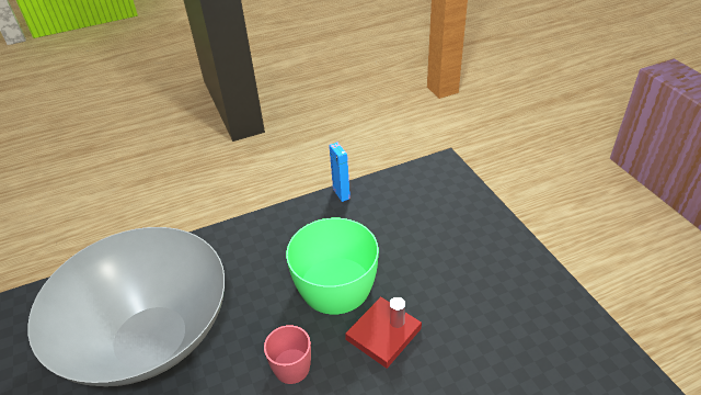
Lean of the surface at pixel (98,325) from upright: 47 degrees
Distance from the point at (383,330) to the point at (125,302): 30.1 cm
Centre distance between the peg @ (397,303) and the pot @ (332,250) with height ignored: 9.4 cm
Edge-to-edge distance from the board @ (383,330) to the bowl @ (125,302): 13.6 cm
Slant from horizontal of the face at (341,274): 0 degrees
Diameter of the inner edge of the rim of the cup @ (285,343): 4.3 cm
